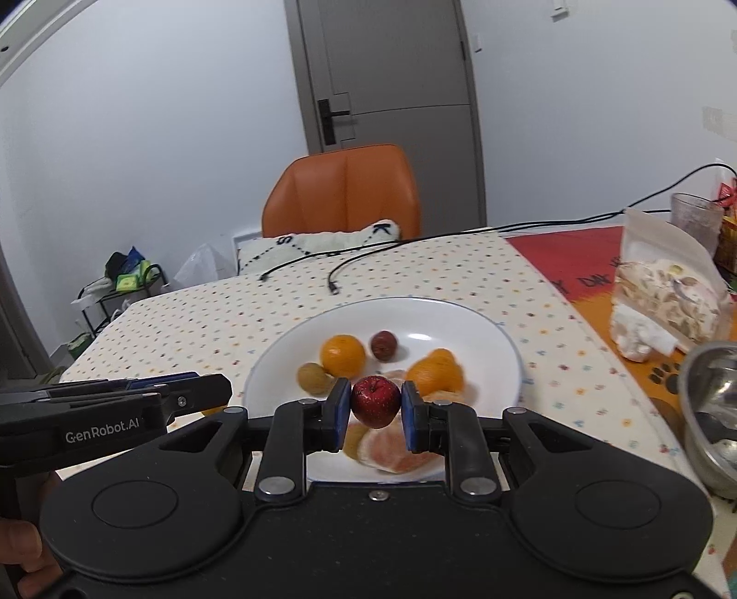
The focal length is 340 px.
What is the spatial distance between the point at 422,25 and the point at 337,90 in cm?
57.8

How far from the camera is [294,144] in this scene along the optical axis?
157.0 cm

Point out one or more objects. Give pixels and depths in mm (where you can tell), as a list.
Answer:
- peeled citrus [392, 454]: 192 mm
- metal bowl [717, 411]
- dark red fruit [383, 344]: 299 mm
- brownish-green fruit [313, 379]: 273 mm
- small red apple [376, 401]: 125 mm

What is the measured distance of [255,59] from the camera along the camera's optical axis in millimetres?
1323

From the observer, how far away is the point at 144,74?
1.22 metres

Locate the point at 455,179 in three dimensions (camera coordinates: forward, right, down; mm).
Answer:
(1728, 406, -667)

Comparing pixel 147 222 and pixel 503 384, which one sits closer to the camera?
pixel 503 384

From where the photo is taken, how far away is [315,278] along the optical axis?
515mm

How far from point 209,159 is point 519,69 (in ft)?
5.03

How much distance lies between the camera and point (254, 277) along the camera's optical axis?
56.8 cm

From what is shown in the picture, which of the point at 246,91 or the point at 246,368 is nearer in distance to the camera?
the point at 246,368

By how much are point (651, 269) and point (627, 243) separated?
0.132 feet

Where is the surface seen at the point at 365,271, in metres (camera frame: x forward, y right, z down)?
(0.511, -0.021, -0.049)

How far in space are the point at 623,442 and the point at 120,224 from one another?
7.538ft

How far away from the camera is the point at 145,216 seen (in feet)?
5.27

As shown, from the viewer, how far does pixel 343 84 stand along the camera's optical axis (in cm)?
144.2

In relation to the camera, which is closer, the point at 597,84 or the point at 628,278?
the point at 628,278

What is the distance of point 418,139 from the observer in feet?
5.30
